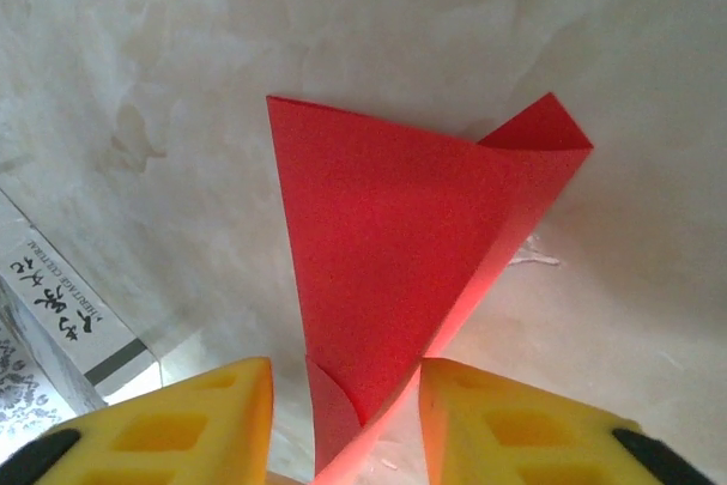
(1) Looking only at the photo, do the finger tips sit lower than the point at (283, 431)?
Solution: no
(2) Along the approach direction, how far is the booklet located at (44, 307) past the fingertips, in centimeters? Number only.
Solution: 20.2
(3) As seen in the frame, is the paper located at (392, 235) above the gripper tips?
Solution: yes
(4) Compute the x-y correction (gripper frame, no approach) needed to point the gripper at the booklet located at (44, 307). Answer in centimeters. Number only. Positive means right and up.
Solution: [-21.5, -14.1]
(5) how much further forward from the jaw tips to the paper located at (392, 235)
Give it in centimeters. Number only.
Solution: 3.4
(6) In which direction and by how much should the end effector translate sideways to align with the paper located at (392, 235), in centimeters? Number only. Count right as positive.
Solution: 1.2
